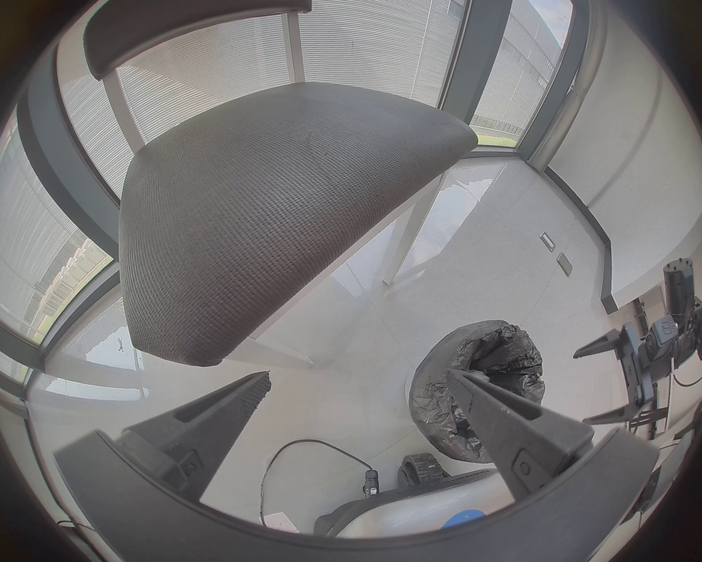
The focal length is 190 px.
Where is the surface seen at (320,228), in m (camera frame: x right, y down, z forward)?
(-0.013, -0.023, 0.080)

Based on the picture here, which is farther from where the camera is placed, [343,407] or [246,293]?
[343,407]

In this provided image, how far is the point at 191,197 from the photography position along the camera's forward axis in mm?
77

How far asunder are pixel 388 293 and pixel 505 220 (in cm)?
78.7

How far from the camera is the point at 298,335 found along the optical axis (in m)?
0.48

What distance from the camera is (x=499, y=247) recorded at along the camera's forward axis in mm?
682

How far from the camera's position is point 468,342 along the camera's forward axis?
0.849ft

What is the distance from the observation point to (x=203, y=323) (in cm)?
6.0

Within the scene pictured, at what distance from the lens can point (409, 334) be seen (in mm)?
503

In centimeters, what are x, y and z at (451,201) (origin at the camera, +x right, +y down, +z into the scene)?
(46.7, -37.8, 78.1)

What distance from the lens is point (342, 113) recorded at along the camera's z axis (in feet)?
0.42

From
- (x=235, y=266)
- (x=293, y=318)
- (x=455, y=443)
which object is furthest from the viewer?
(x=293, y=318)

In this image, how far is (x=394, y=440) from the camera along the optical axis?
37.7 cm

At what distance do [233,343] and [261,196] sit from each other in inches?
2.57

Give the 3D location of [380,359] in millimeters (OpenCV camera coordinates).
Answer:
(75, 201, 469)

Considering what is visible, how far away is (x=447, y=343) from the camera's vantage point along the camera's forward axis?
297 mm

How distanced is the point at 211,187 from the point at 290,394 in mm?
472

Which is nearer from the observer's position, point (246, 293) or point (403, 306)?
point (246, 293)

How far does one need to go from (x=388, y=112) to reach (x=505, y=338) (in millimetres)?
380

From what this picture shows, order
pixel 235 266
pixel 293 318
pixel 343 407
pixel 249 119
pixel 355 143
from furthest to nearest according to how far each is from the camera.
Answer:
pixel 293 318 → pixel 343 407 → pixel 249 119 → pixel 355 143 → pixel 235 266

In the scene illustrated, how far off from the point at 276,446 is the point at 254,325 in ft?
1.61

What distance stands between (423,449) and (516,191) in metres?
1.51

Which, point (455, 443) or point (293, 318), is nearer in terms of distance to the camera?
point (455, 443)
